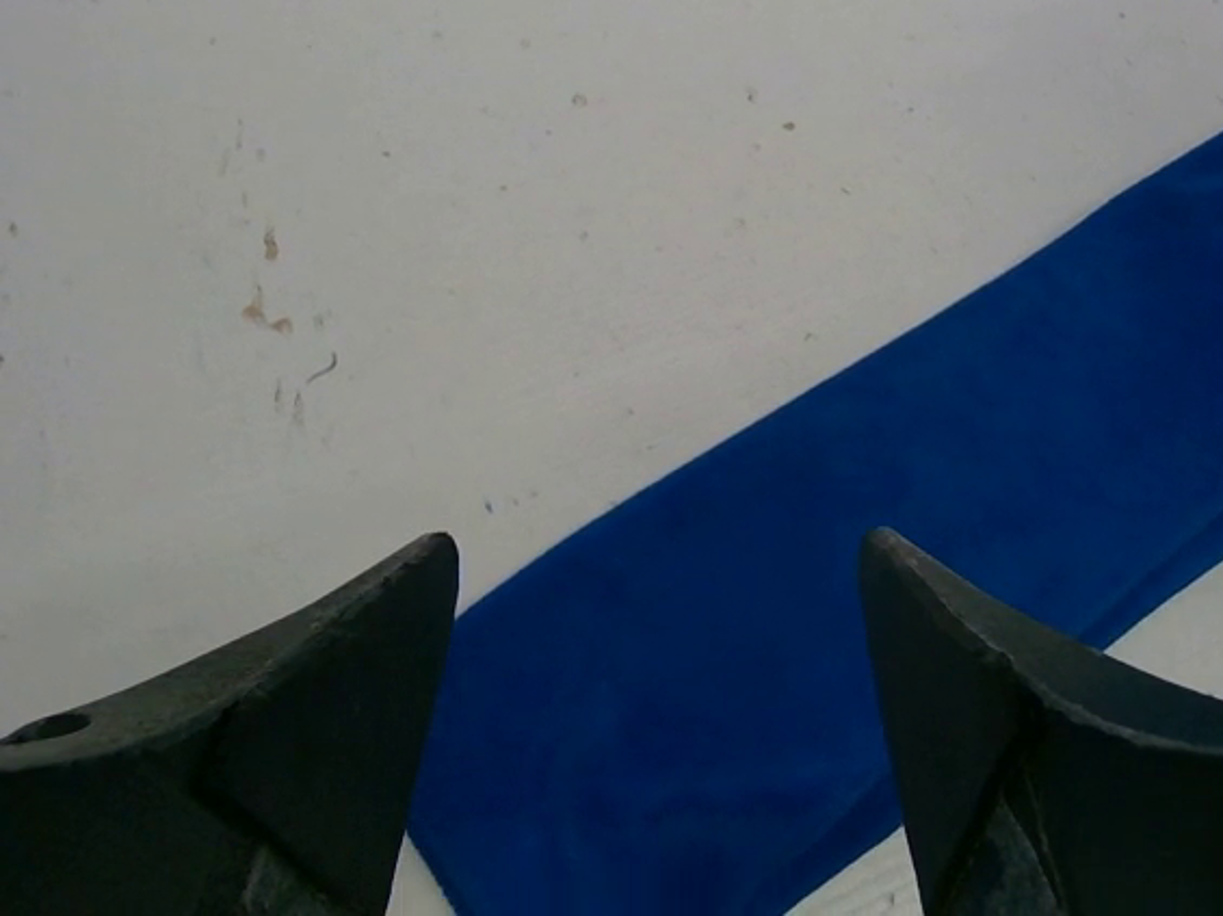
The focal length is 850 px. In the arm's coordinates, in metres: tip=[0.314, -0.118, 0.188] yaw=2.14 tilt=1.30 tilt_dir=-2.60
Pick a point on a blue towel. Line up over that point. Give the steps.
Blue towel: at (656, 737)
Where the gripper would land: (622, 684)
Gap right in the image ≈ 0.013 m
Gap up in the image ≈ -0.018 m
Image right, in the arm's axes = (cos(yaw), sin(yaw)) = (cos(2.14), sin(2.14)) = (-0.539, 0.842)
Image up, in the arm's axes = (-sin(yaw), cos(yaw)) = (-0.842, -0.539)
Move = gap right × image right + gap up × image up = 0.013 × (-0.539, 0.842) + (-0.018) × (-0.842, -0.539) = (0.008, 0.021) m
Target = tip + move = (0.314, -0.118) + (0.008, 0.021) = (0.322, -0.097) m
Length of the move = √(0.008² + 0.021²) = 0.022 m
Already lined up (within 0.02 m)? 0.022 ≥ 0.02, so no
